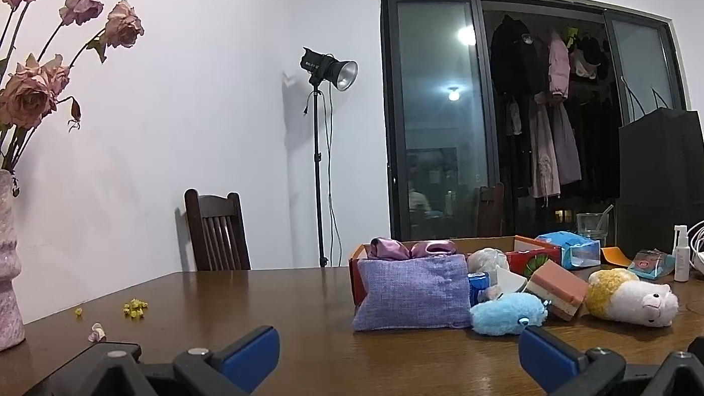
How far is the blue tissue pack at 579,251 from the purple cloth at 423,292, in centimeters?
approx 44.1 centimetres
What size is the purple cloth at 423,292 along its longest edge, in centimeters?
That's around 11.8 centimetres.
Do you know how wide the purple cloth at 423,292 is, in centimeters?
Just about 8.0 centimetres.
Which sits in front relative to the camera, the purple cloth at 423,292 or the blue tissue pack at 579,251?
Closer: the purple cloth
